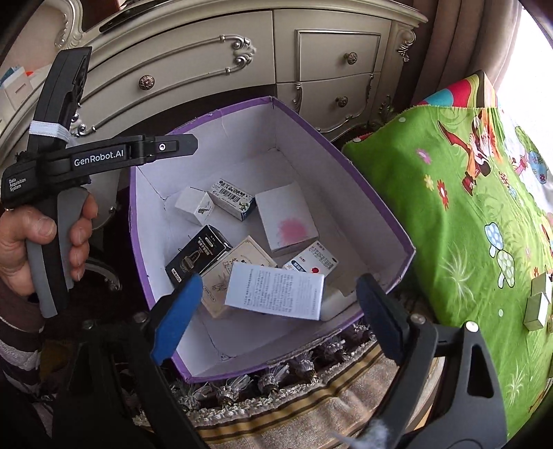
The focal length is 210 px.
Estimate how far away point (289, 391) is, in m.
0.111
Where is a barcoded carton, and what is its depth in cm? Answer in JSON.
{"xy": [233, 198], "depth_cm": 30.8}
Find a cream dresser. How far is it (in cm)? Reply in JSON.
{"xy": [214, 69], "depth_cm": 28.8}
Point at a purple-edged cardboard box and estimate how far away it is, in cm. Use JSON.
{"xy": [345, 165], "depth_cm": 22.7}
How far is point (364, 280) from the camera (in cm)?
10.1
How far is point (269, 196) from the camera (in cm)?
29.7
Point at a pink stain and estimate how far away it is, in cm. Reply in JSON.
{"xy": [294, 232], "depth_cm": 27.0}
